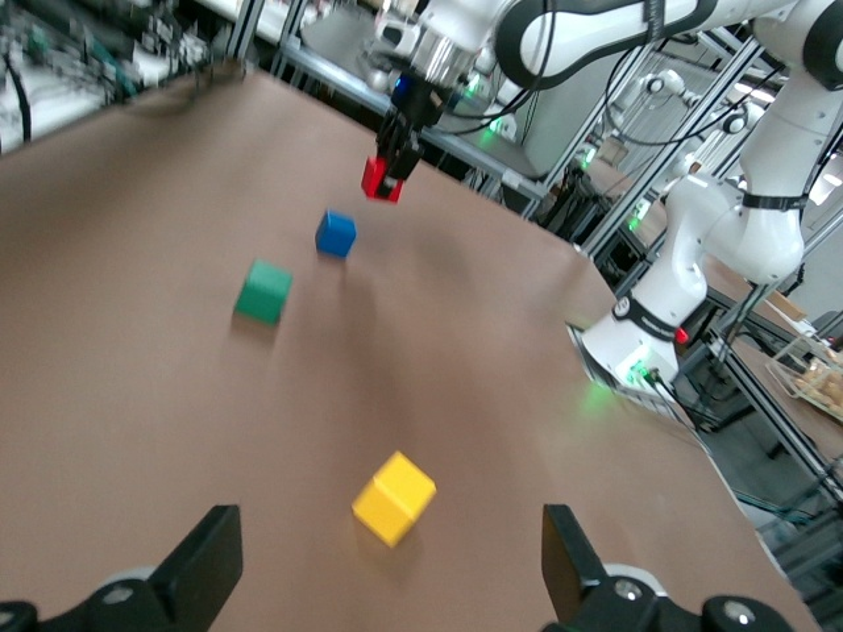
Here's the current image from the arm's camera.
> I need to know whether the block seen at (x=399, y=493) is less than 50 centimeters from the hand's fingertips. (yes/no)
yes
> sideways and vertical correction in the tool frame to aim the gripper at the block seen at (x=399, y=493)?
left 1.3 centimeters, down 11.5 centimeters
